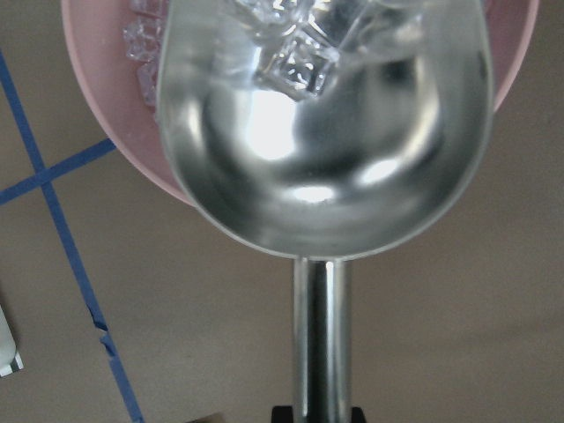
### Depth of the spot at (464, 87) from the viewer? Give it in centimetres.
12.7 cm.

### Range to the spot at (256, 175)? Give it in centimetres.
13.5 cm.

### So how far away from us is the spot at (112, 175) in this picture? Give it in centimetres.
29.8 cm.

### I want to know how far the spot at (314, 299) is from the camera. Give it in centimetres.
11.1 cm.

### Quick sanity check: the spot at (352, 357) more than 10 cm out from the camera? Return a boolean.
True

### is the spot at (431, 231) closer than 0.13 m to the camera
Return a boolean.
False

